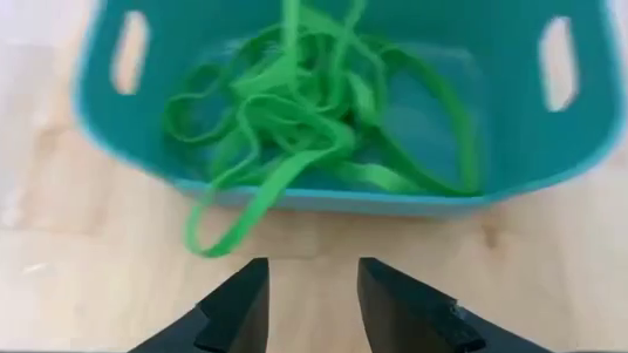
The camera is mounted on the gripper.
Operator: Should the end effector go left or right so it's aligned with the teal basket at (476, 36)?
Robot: right
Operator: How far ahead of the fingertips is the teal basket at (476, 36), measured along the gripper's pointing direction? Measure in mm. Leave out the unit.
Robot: 81
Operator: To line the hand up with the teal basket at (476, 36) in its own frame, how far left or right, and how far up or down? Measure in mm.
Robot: right: 74, up: 72
